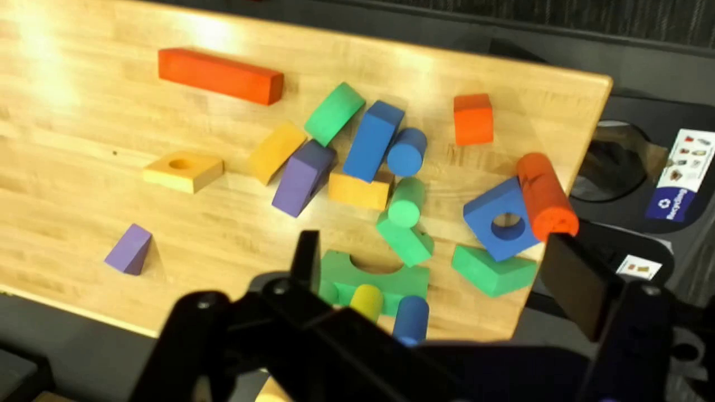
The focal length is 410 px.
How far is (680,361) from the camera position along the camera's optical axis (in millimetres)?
114

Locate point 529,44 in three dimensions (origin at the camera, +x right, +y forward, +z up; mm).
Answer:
(541, 1292, 496)

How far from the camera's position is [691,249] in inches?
36.92

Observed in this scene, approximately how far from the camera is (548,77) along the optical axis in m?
0.445

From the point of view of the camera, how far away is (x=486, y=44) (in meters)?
1.321

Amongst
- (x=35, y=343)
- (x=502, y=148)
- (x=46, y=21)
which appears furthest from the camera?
(x=35, y=343)

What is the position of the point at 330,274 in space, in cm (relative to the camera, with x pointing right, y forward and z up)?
(-3.7, 54.4, -9.7)

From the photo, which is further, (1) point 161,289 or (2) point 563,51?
(2) point 563,51

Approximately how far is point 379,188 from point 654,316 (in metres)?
0.405

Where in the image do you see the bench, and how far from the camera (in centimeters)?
[206,234], 64.4 centimeters

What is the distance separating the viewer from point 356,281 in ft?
1.756

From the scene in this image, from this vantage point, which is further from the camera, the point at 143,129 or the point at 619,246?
the point at 619,246

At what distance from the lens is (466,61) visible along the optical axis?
1.503ft

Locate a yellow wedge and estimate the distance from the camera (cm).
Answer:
(277,152), 52.2 cm

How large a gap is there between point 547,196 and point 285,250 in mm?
384

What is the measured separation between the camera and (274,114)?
536 millimetres

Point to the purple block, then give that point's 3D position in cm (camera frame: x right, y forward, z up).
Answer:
(301, 180), at (-6.6, 47.9, 2.5)

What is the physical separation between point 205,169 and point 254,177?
6.7cm

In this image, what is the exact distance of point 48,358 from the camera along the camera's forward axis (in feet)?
8.741

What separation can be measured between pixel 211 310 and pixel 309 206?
0.478 meters
